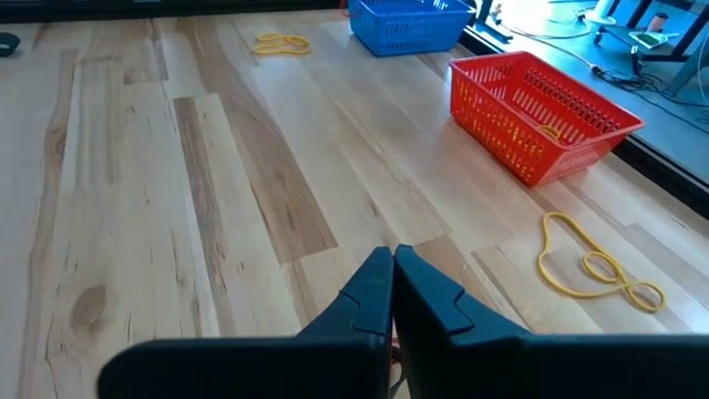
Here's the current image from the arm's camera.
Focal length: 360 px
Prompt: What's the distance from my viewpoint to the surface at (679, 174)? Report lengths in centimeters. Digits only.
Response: 33.5

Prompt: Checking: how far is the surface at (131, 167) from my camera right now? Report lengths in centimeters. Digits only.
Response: 28.9

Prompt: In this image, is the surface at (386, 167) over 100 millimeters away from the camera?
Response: yes

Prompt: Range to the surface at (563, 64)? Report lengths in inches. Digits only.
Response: 104.3

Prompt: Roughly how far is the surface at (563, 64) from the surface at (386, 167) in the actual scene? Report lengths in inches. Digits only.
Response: 114.8

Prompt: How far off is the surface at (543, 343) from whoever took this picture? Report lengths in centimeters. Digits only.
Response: 3.5

